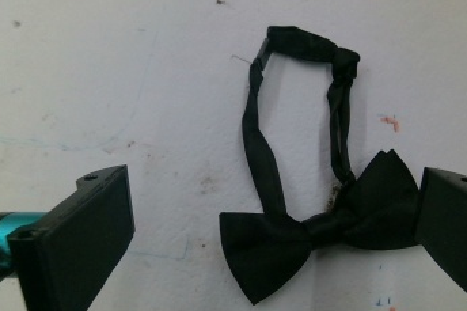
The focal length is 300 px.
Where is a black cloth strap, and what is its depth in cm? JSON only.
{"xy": [269, 242], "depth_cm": 13.9}
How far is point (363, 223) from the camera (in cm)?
13.9
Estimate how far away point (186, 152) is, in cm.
17.5
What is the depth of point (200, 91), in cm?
18.5
